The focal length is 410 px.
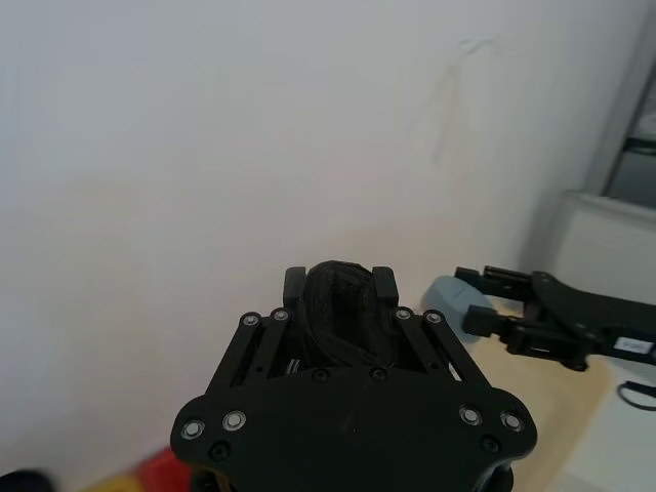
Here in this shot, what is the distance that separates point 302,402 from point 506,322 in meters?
0.197

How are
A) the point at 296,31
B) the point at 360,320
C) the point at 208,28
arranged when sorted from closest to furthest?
the point at 360,320, the point at 208,28, the point at 296,31

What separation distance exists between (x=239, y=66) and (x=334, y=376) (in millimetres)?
248

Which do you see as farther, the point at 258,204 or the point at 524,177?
the point at 524,177

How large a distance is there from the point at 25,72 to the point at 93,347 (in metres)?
0.178

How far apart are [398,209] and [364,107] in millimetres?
149

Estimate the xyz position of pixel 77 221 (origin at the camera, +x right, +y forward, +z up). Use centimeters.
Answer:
(-15.4, 24.7, 1.6)

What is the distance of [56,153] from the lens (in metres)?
0.228

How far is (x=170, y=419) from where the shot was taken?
14.00 inches

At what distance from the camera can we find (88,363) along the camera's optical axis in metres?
0.283

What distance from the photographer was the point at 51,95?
0.717ft

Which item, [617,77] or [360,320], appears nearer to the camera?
[360,320]

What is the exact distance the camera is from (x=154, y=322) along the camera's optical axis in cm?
31.0

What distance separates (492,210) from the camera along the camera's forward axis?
666 mm

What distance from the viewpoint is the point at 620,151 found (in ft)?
2.994

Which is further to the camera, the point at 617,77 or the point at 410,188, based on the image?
the point at 617,77

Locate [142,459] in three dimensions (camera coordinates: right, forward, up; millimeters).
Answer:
(-162, 352, -187)

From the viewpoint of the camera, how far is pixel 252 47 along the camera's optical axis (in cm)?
29.0

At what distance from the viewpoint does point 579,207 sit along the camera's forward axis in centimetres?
80.6

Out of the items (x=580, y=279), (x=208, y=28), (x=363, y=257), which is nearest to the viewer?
(x=208, y=28)

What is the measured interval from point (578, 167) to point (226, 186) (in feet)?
2.790

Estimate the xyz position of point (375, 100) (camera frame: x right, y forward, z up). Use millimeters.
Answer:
(48, 397, 144)

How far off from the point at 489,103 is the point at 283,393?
537 mm
